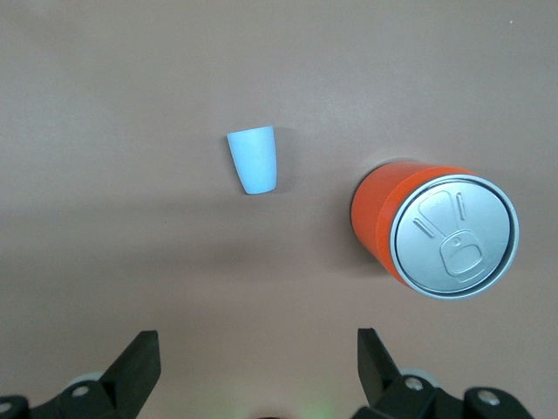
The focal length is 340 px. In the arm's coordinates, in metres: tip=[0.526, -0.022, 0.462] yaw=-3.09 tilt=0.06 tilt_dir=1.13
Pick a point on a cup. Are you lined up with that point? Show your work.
Cup: at (253, 146)
Where the gripper would land: (279, 201)
Gap right in the image ≈ -0.039 m
Gap up in the image ≈ 0.099 m
Image right, in the arm's axes = (cos(yaw), sin(yaw)) = (cos(-3.09), sin(-3.09)) = (-0.999, -0.052)
Image up, in the arm's axes = (-sin(yaw), cos(yaw)) = (0.052, -0.999)
Move = gap right × image right + gap up × image up = -0.039 × (-0.999, -0.052) + 0.099 × (0.052, -0.999) = (0.044, -0.097) m
Target = tip + move = (0.526, -0.022) + (0.044, -0.097) = (0.570, -0.119) m
Length of the move = √(0.044² + (-0.097)²) = 0.107 m
Lined up (within 0.02 m)? 0.107 ≥ 0.02, so no
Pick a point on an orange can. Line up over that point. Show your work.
Orange can: at (440, 226)
Where the gripper would land: (279, 201)
Gap right in the image ≈ 0.207 m
Gap up in the image ≈ -0.007 m
Image right, in the arm's axes = (cos(yaw), sin(yaw)) = (cos(-3.09), sin(-3.09)) = (-0.999, -0.052)
Image up, in the arm's axes = (-sin(yaw), cos(yaw)) = (0.052, -0.999)
Move = gap right × image right + gap up × image up = 0.207 × (-0.999, -0.052) + (-0.007) × (0.052, -0.999) = (-0.207, -0.004) m
Target = tip + move = (0.526, -0.022) + (-0.207, -0.004) = (0.319, -0.026) m
Length of the move = √((-0.207)² + (-0.004)²) = 0.207 m
Lined up before moving (within 0.02 m)? 0.207 ≥ 0.02, so no
